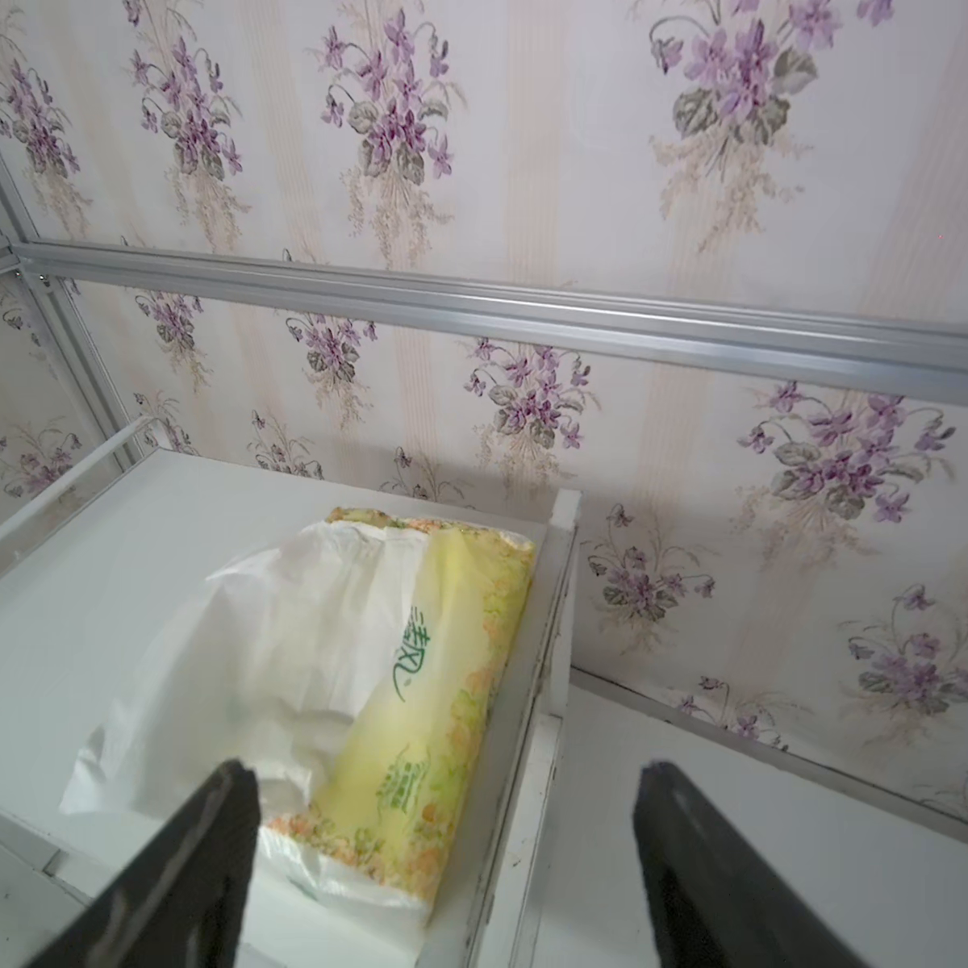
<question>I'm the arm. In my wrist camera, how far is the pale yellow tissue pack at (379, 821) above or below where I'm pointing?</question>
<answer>down 55 mm</answer>
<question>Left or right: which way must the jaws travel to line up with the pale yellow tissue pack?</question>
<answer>left</answer>
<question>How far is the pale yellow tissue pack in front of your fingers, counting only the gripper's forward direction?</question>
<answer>31 mm</answer>
